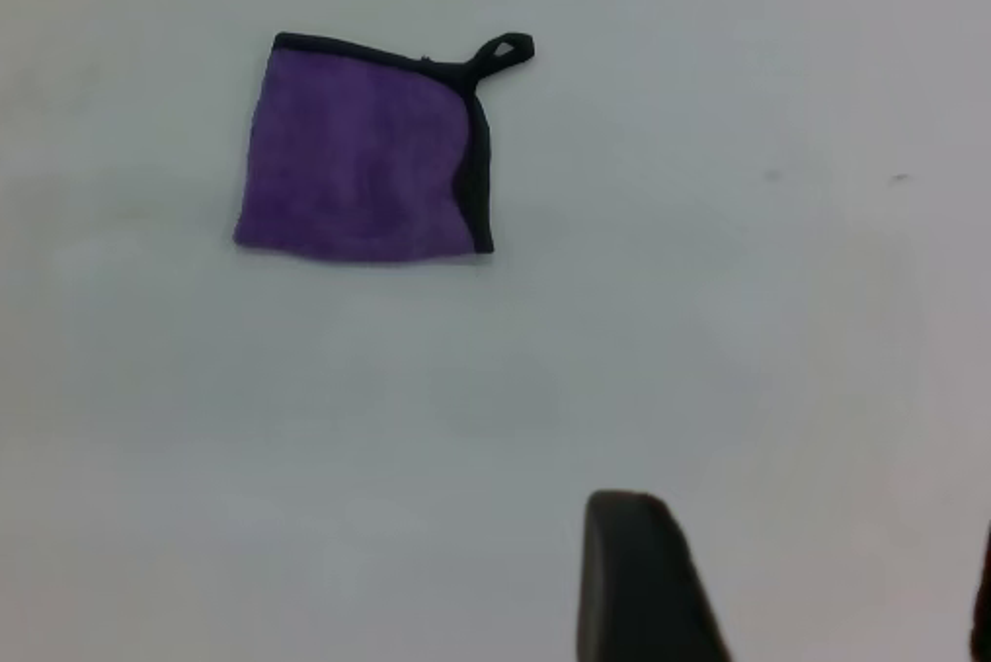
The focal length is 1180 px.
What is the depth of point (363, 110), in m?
0.58
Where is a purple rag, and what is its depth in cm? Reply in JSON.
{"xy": [369, 139], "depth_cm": 56.9}
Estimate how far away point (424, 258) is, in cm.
54.0
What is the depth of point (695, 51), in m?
0.60
